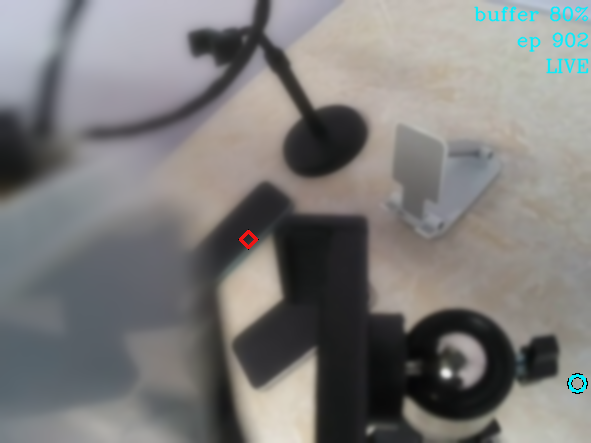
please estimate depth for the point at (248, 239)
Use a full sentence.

The point at (248, 239) is at a depth of 0.553 meters.

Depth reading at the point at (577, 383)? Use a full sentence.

The point at (577, 383) has a depth from the camera of 0.319 meters.

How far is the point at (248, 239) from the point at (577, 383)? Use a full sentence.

A straight line from the point at (248, 239) to the point at (577, 383) would be 0.372 meters long.

